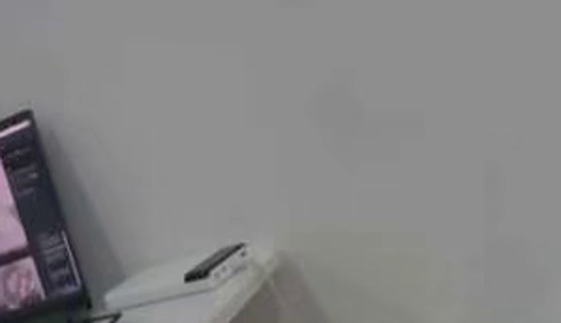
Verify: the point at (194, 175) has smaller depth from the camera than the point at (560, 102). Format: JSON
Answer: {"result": false}
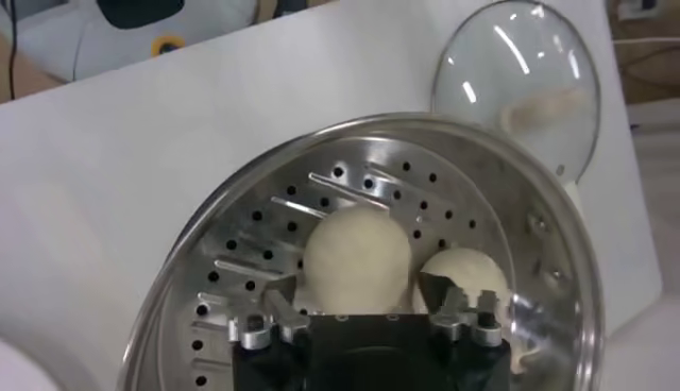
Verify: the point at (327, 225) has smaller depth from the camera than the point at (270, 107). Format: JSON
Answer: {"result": true}
